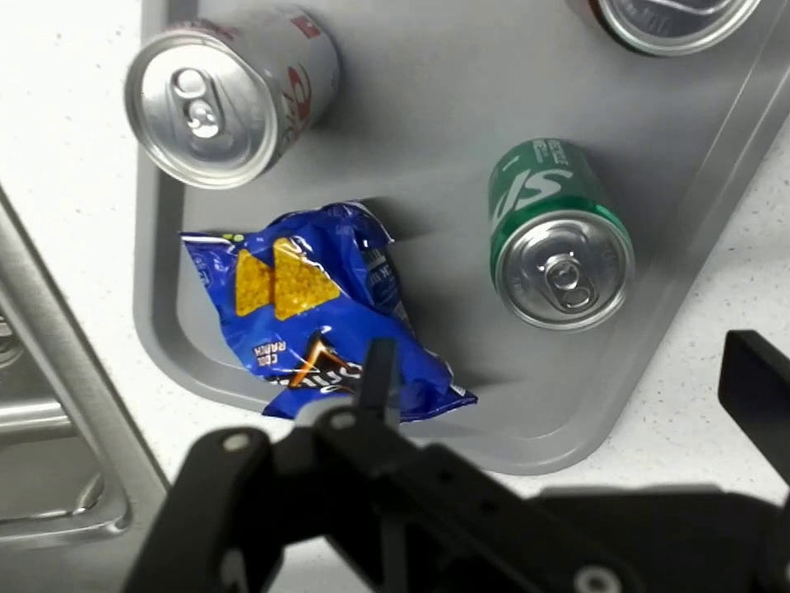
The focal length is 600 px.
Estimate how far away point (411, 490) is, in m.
0.09
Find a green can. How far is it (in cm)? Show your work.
Position in the image: (560, 241)
Opposite edges: (490, 236), (627, 232)
Size in pixels = √((627 - 490)² + (236 - 232)²) = 137 px
Actual size ≈ 5.2 cm
Distance from the camera = focal length × actual size / size in pixels = 600 × 5.2 / 137 = 22.8 cm
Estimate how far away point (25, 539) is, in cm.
49.0
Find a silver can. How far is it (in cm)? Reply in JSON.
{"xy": [231, 85], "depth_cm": 20.6}
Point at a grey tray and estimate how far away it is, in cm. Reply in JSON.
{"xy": [476, 75], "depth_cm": 30.0}
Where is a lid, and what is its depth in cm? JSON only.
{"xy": [202, 112], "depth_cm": 21.0}
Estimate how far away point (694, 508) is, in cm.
9.0
